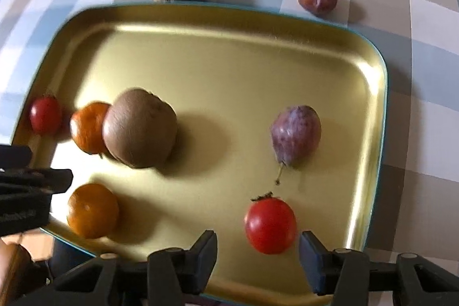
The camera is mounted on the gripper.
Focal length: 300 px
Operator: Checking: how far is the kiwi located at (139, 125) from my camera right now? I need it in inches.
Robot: 7.3
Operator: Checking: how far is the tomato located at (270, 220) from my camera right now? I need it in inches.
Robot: 7.2
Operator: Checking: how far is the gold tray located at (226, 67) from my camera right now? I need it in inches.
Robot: 9.4
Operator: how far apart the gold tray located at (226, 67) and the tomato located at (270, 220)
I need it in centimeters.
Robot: 13.3
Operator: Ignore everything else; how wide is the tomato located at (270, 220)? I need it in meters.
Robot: 0.033
